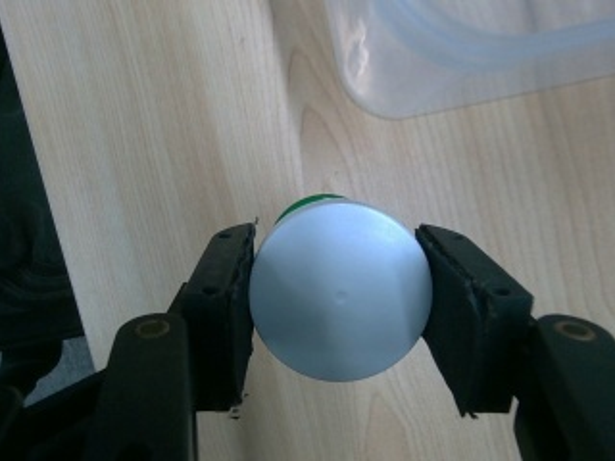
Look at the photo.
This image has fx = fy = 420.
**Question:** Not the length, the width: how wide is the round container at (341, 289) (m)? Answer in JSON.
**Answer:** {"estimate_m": 0.038}

